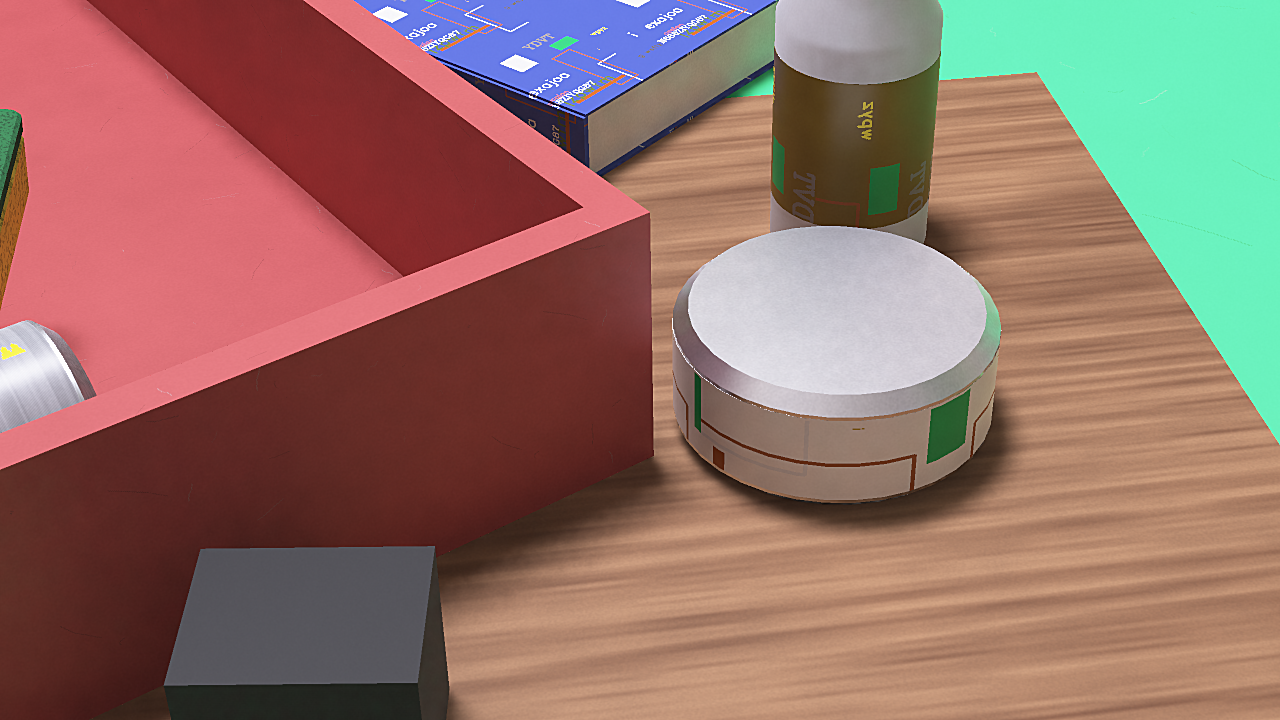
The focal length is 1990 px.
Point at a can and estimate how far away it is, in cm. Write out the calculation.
Location: (834, 364)
Endpoints: (673, 365), (996, 365)
Apparent size = 996 - 673 = 323 px
Real size ≈ 8.2 cm
Depth = focal length · real size / apparent size = 1990 · 8.2 / 323 = 50.5 cm
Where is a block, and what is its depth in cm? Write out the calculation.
Location: (311, 636)
Endpoints: (178, 633), (443, 633)
Apparent size = 443 - 178 = 265 px
Real size ≈ 5.6 cm
Depth = focal length · real size / apparent size = 1990 · 5.6 / 265 = 42.1 cm
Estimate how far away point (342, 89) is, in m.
0.574
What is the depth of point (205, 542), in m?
0.443
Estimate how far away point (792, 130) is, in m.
0.572
